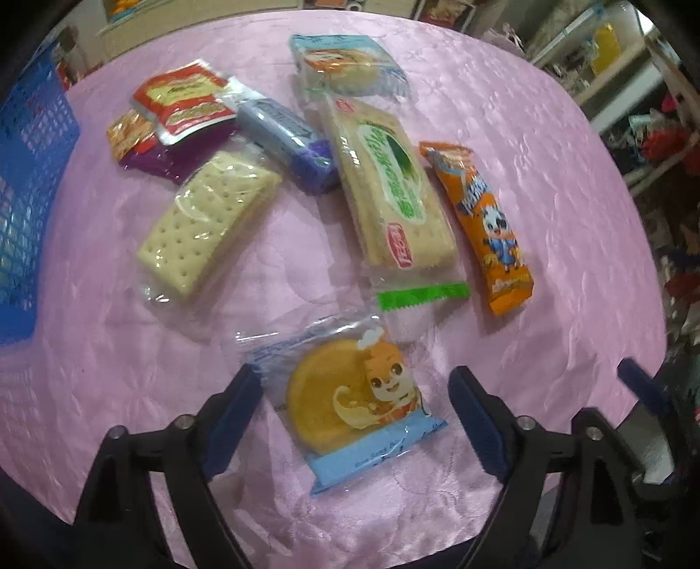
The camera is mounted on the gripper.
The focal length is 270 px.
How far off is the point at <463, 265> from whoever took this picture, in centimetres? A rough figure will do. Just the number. 13
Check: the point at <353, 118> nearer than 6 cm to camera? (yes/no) no
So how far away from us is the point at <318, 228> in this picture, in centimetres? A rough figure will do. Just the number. 12
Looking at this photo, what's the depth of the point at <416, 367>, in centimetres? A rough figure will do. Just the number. 12
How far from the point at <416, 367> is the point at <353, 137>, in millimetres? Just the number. 107
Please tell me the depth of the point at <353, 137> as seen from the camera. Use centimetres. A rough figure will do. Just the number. 11
